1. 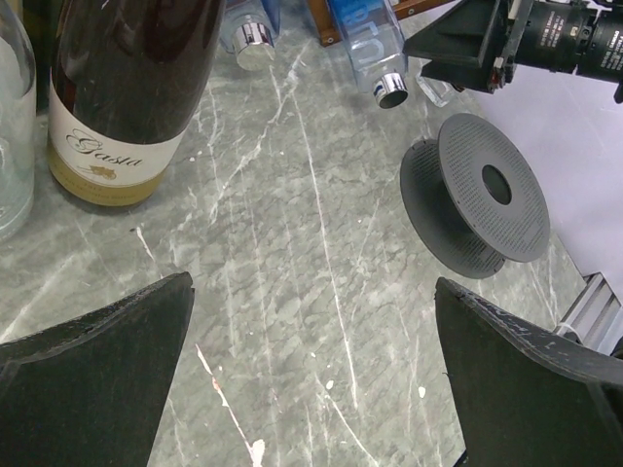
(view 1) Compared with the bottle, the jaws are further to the right in the image.
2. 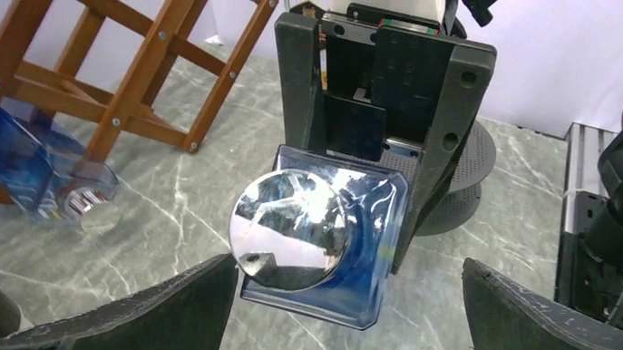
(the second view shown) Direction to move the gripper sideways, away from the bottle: right.
